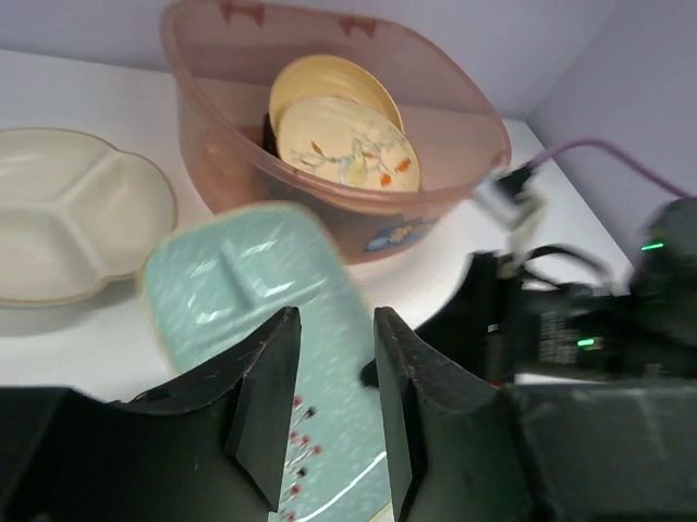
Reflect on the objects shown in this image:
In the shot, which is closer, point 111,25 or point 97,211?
point 97,211

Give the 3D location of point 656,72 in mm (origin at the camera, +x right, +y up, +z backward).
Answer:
(543, 348, -752)

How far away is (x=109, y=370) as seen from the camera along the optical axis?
367 mm

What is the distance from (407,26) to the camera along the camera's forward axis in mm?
692

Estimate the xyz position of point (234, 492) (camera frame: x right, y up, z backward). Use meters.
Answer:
(-0.020, -0.039, -0.072)

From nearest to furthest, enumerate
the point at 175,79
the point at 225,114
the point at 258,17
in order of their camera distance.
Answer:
the point at 175,79 < the point at 258,17 < the point at 225,114

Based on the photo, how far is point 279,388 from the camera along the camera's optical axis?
11.2 centimetres

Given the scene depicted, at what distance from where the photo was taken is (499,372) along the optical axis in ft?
0.845

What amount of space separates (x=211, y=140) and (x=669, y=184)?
775mm

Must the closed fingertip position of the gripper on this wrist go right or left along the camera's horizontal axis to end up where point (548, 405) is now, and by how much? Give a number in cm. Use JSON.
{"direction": "right", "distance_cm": 2.1}

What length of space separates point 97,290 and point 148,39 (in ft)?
1.314

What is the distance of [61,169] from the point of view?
1.400ft

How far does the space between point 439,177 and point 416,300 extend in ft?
0.673

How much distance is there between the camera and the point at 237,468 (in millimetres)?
74

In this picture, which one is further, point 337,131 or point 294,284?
point 337,131

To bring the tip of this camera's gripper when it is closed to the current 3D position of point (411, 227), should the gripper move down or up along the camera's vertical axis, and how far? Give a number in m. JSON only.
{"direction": "up", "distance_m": 0.061}

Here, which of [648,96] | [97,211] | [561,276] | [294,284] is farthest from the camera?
[648,96]

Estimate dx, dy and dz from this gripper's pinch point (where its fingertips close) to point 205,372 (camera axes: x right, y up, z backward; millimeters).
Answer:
(-24, -6, 61)

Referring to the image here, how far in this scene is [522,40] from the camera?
0.790m

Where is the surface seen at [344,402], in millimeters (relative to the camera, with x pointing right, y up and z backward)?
(-5, -95, -296)

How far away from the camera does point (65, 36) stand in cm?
54.6

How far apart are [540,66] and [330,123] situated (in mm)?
562

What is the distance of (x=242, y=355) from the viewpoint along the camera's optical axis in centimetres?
9.8

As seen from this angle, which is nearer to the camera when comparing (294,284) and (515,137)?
(294,284)

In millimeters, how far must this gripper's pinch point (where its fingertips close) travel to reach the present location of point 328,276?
170

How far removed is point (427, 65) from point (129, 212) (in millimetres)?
471

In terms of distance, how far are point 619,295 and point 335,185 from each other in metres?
0.231
